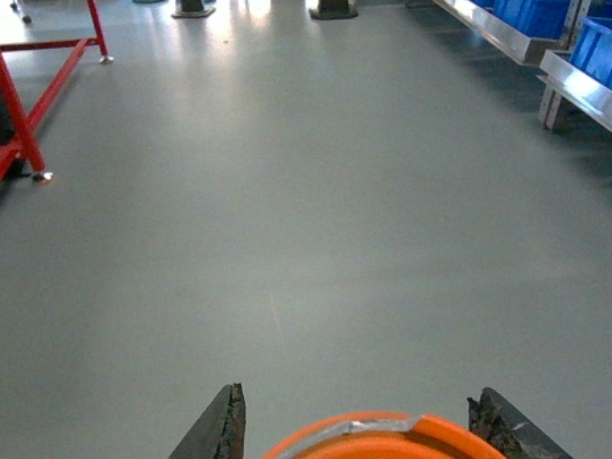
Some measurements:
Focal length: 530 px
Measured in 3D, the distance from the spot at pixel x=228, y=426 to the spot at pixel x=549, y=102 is 260.2 cm.
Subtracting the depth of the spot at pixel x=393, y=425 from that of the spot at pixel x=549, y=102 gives 230.6 cm.
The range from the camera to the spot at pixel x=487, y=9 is 263.7 cm.
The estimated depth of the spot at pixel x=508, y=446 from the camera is 7.7 cm.
